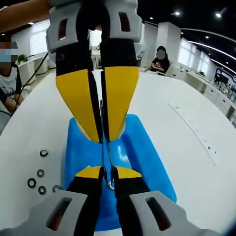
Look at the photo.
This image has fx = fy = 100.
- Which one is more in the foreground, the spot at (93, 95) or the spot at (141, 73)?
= spot at (93, 95)
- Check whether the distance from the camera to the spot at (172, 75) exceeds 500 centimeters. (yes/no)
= no
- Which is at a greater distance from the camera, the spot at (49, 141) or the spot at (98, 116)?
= spot at (49, 141)
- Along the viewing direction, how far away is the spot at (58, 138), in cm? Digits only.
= 18.8
